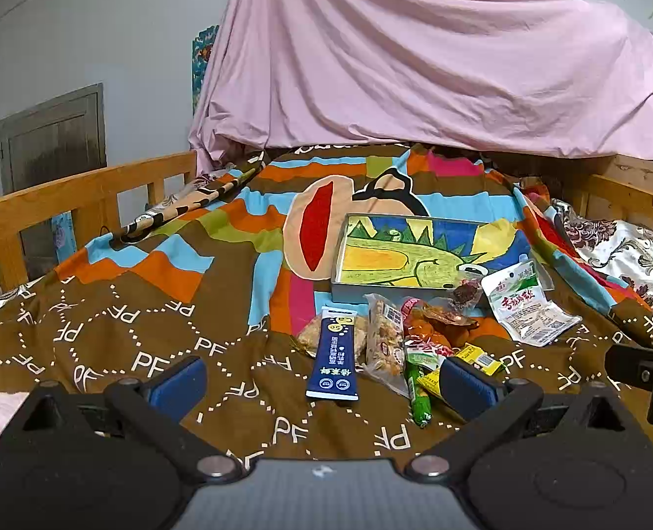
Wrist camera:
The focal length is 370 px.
Where in the image do you see a brown patterned blanket, and how far from the camera (in cm)? Answer: (124, 324), 33 cm
Please report the distance between the lens and the dark blue stick pack. Round it. Answer: 36 cm.
Give a pixel on a wooden-railed bed, and its distance along the optical axis in cm. Answer: (50, 205), 45 cm
What is the Euclidean distance between the pink sheet at (420, 53) and the spot at (197, 85)? Round it. Answer: It comes to 83 cm.
